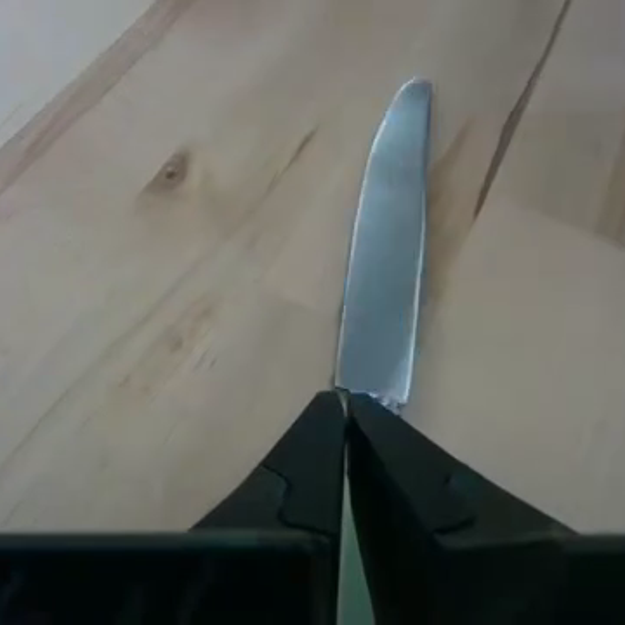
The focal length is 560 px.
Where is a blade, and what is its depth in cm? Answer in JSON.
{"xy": [386, 243], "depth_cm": 15.6}
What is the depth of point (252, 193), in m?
0.162
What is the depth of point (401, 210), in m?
0.161
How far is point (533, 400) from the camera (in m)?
0.140
